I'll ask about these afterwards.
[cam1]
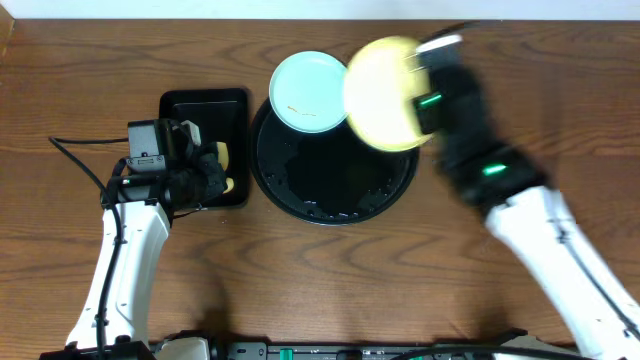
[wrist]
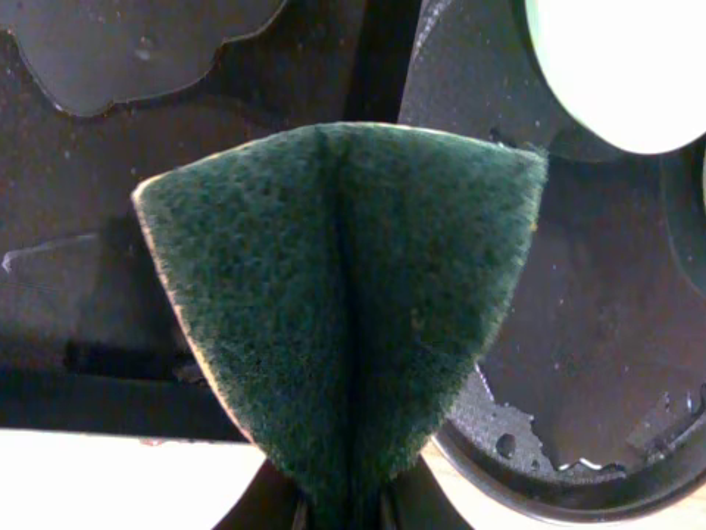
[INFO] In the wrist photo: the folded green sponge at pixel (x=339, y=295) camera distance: 7.7cm.
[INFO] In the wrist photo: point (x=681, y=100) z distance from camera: 28.2cm.
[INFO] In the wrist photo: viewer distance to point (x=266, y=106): 20.1cm.
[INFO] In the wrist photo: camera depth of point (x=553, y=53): 24.6cm.
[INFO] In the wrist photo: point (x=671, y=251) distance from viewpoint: 30.8cm.
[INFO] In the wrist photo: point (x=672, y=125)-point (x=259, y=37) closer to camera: Point (x=259, y=37).
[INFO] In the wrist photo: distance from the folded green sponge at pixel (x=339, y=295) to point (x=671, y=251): 31.0cm.
